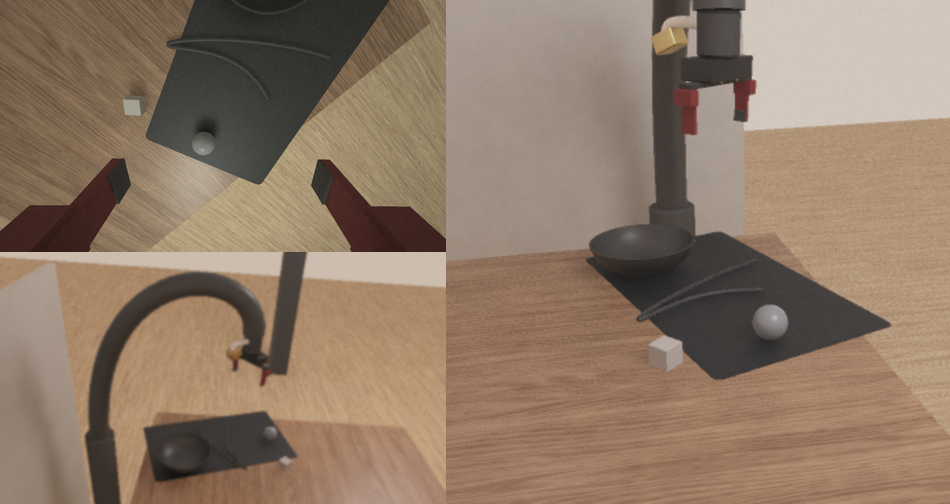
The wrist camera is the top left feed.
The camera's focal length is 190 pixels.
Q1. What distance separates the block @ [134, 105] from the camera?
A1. The camera is 31.9 cm from the block @ [134, 105].

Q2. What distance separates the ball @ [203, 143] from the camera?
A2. The camera is 32.9 cm from the ball @ [203, 143].

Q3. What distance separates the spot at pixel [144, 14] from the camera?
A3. The camera is 29.3 cm from the spot at pixel [144, 14].

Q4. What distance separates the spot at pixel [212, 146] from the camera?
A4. The camera is 33.9 cm from the spot at pixel [212, 146].

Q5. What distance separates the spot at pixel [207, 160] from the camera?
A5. The camera is 38.9 cm from the spot at pixel [207, 160].

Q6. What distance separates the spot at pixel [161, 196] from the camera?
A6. The camera is 42.8 cm from the spot at pixel [161, 196].

